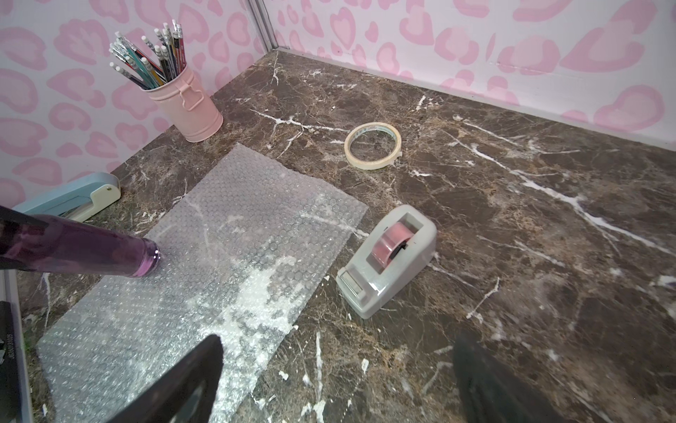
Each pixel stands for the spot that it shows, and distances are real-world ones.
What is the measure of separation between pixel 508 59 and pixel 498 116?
8.2 cm

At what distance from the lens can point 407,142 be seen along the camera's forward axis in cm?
37.9

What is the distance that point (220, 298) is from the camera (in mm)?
307

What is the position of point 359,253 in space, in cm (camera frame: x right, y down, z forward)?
(2.7, 4.3, 26.6)

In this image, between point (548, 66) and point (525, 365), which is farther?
point (548, 66)

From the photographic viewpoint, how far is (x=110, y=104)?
531 millimetres

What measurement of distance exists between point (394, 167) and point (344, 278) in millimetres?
189

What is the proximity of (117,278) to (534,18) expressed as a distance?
69.0cm

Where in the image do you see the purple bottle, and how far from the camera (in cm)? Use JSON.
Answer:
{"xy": [84, 249], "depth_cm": 26.3}

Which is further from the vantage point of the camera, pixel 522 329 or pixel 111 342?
pixel 111 342

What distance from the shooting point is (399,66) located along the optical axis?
493 mm

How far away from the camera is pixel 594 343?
0.21m

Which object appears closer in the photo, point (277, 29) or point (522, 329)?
point (522, 329)

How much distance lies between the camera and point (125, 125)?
56.4 centimetres

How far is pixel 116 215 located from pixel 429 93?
614mm

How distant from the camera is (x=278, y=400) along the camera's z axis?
0.781ft

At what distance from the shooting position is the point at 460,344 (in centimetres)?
9.1

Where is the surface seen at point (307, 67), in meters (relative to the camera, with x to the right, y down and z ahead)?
(-0.068, -0.326, 0.573)
